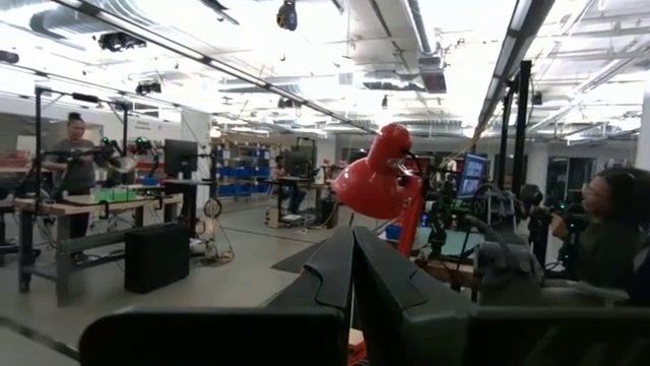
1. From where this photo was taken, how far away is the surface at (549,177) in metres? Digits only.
5.12
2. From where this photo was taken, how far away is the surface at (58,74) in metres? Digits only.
4.87
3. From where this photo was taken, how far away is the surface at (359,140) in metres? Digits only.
5.98
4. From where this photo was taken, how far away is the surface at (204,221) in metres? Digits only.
4.99
